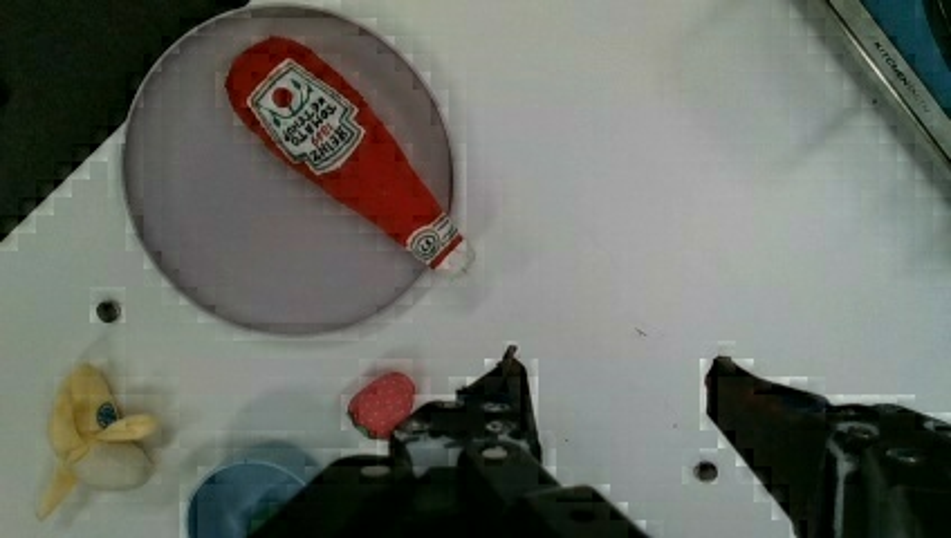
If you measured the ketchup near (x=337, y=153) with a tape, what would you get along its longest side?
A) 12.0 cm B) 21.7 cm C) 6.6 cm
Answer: B
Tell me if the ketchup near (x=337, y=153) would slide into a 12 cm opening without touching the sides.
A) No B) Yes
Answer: B
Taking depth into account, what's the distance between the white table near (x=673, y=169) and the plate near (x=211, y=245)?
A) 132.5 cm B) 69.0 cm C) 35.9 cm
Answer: C
